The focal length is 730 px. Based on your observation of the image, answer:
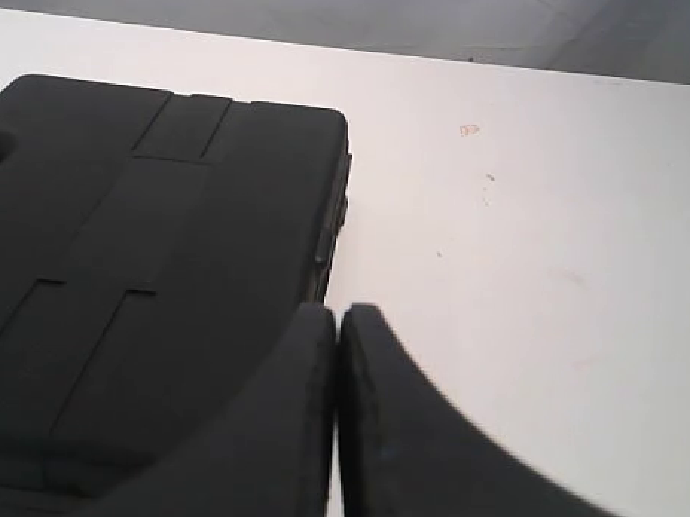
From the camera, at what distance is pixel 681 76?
38.49 inches

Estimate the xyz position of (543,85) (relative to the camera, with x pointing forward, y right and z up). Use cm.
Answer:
(64.9, 17.7, 15.5)

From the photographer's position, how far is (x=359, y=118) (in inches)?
22.42

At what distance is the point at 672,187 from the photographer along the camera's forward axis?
0.53m

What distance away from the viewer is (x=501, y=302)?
16.29 inches

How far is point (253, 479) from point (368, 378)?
0.03 meters

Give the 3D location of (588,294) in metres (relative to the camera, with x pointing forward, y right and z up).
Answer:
(0.426, 0.138, -0.020)

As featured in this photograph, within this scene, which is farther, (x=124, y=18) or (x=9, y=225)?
(x=124, y=18)

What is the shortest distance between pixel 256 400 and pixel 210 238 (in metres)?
0.25

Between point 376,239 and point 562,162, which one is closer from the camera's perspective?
point 376,239

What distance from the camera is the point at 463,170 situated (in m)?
0.52

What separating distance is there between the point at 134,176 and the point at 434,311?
17.4 centimetres

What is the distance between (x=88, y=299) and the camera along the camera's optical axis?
0.29 meters

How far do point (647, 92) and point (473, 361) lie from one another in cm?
39.9

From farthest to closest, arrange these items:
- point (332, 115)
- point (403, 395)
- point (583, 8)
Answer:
point (583, 8), point (332, 115), point (403, 395)

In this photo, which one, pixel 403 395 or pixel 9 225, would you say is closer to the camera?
pixel 403 395

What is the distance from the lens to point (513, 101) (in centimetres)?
61.7

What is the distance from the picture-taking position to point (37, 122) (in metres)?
0.40

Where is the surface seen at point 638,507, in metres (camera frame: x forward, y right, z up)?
(0.322, 0.122, -0.103)

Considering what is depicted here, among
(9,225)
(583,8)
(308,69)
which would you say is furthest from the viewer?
(583,8)

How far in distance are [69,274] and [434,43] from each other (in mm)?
785

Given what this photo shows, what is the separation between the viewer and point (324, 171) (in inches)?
15.06

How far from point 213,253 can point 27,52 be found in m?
0.40
